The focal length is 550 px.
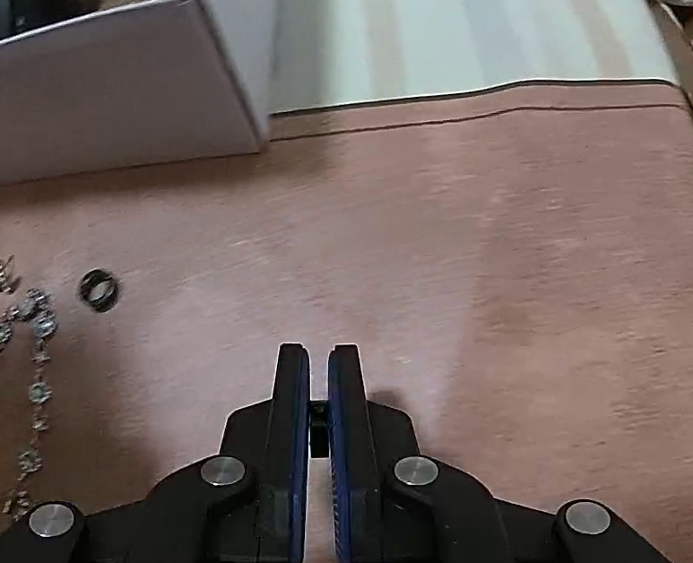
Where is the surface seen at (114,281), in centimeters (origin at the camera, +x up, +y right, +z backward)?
(-0.1, -7.4, -16.7)

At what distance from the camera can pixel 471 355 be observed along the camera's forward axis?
0.481 ft

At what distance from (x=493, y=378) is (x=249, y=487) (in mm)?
87

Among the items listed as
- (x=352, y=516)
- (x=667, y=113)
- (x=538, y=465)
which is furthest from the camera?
(x=667, y=113)

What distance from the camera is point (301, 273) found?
0.529ft

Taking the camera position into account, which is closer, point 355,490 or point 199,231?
point 355,490

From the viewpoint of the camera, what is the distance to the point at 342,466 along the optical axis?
8.1 cm

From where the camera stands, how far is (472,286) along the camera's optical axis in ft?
0.503

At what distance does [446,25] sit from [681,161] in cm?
10.0

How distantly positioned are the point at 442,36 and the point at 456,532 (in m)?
0.174

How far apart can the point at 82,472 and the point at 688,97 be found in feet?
1.736

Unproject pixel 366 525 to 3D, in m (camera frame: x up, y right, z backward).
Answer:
(-0.033, 0.003, -0.070)

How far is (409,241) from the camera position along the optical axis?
0.161 meters

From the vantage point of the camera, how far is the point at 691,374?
13.5cm

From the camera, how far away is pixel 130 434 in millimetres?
149

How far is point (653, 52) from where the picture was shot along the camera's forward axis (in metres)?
0.175

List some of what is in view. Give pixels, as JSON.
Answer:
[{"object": "bracelet", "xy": [26, 401]}]

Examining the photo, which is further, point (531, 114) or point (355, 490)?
point (531, 114)
